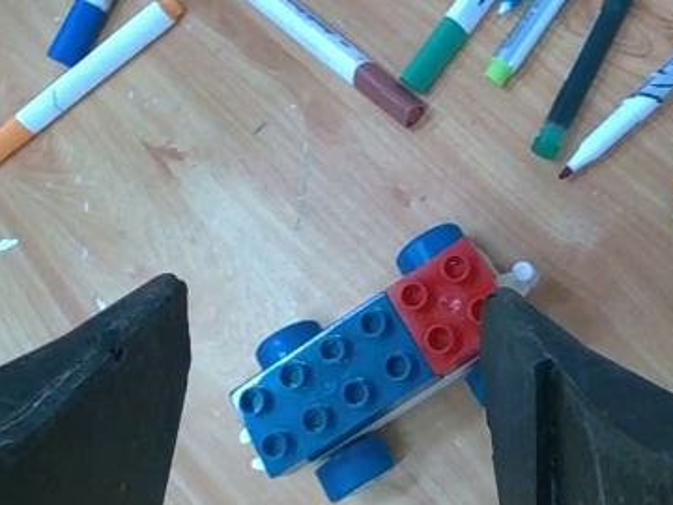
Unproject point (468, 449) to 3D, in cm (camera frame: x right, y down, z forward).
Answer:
(4.7, 7.0, 28.9)

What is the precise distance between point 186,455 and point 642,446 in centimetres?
27.5

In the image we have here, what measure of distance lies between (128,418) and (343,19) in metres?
0.254

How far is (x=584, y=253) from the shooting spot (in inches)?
11.23

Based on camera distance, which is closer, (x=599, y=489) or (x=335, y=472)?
(x=599, y=489)

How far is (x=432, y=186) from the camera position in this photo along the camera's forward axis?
1.015ft

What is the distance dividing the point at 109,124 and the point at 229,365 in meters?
0.128

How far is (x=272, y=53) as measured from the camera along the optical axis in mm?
344

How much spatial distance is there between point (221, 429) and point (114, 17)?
0.651ft

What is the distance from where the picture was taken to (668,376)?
269 millimetres

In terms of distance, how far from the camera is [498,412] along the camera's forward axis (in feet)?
0.422

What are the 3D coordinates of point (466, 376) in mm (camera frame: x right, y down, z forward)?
(45, 42, 276)

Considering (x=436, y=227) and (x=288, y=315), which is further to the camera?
(x=288, y=315)

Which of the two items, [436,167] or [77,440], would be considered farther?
[436,167]

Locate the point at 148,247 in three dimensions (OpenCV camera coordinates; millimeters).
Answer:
(-81, -2, 350)

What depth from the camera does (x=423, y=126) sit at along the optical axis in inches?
12.39

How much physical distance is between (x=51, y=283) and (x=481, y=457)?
20.4cm

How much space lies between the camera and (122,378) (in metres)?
0.111

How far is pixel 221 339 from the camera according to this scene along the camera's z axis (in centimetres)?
33.1

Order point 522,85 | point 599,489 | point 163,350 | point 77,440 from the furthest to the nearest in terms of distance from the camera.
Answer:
point 522,85
point 163,350
point 77,440
point 599,489

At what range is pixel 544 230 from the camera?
0.956ft

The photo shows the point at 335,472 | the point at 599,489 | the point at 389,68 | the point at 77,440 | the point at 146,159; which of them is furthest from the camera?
the point at 146,159

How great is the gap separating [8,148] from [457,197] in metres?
0.216
